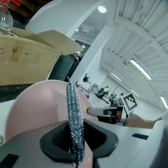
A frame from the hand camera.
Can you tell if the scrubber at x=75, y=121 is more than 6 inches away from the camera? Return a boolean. false
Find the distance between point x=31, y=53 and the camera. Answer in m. 0.206 metres
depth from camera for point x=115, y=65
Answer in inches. 145.8 inches
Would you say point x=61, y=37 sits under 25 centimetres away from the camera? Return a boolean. false
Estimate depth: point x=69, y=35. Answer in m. 0.612 metres
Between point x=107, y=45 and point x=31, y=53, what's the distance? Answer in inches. 124.0 inches
